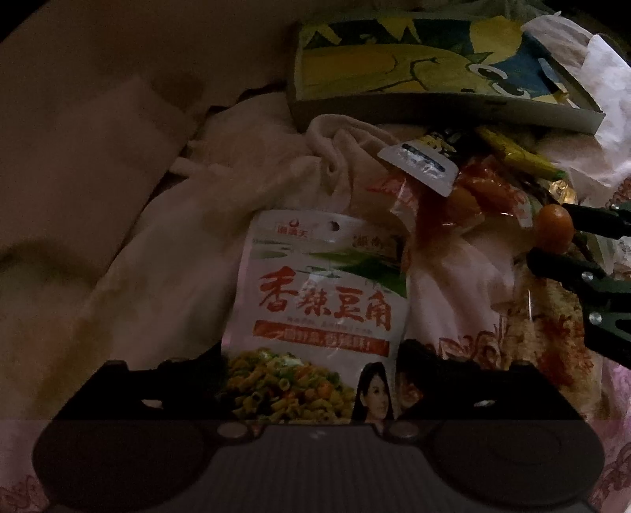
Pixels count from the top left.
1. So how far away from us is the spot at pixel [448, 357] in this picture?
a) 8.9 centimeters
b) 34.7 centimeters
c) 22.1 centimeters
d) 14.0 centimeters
d) 14.0 centimeters
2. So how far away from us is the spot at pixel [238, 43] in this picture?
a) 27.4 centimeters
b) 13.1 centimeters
a) 27.4 centimeters
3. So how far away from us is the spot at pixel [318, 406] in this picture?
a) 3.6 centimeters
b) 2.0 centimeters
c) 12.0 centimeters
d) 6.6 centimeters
c) 12.0 centimeters
